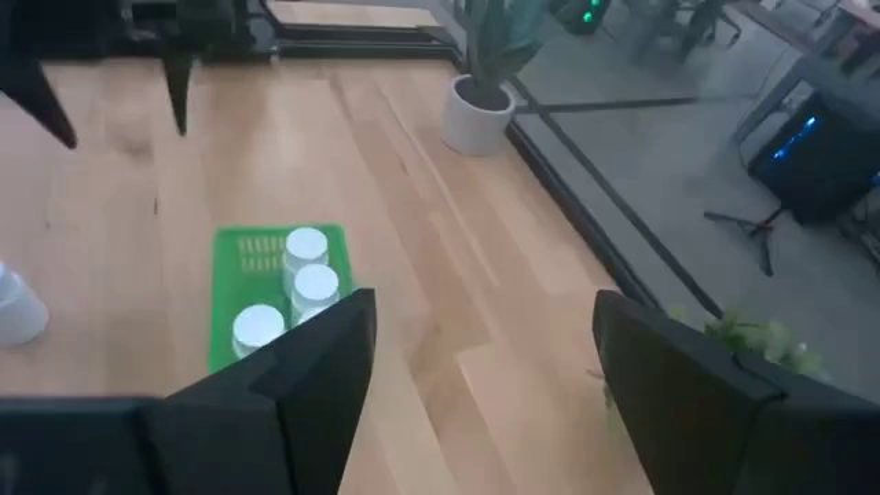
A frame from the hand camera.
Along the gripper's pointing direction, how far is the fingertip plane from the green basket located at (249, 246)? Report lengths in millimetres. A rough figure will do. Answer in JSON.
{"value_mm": 299}
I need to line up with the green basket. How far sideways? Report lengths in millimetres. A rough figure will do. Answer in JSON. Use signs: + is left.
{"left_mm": 193}
